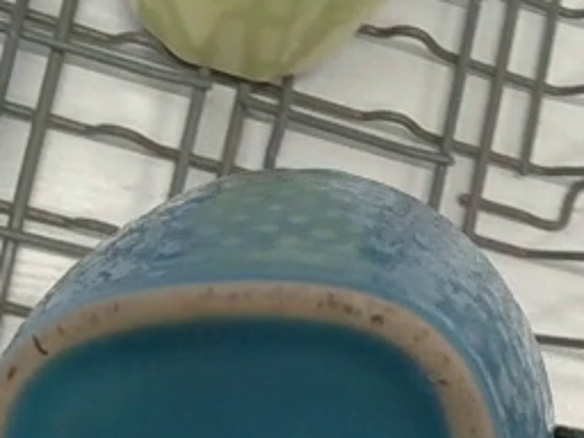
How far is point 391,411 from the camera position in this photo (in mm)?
89

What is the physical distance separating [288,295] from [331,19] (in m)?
0.188

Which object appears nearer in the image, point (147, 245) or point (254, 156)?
point (147, 245)

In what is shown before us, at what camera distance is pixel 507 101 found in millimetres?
346

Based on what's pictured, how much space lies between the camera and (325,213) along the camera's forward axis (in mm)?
111

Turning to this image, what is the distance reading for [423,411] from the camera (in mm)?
88

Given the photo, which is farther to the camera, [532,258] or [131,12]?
[532,258]

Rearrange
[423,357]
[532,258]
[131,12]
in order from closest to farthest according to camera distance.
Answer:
[423,357], [131,12], [532,258]

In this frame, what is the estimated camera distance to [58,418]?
9.1cm

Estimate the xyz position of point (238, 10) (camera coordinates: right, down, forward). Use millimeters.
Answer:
(-14, -53, 265)

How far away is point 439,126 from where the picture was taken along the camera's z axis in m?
0.339

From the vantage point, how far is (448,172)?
1.092ft

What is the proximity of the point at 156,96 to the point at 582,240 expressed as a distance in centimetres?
15.5

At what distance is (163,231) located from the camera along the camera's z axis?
0.349 ft

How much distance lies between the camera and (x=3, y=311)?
293 mm

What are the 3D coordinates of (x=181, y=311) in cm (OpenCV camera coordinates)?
(-1.0, 0.8, 8.9)

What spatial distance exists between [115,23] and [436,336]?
0.246m

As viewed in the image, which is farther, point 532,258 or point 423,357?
point 532,258

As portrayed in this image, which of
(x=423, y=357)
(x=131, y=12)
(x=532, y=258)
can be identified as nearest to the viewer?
(x=423, y=357)

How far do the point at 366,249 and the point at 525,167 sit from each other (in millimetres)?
254

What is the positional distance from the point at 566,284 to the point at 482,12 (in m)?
0.098

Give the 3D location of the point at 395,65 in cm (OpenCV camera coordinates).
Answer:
(3.5, -5.1, 33.7)
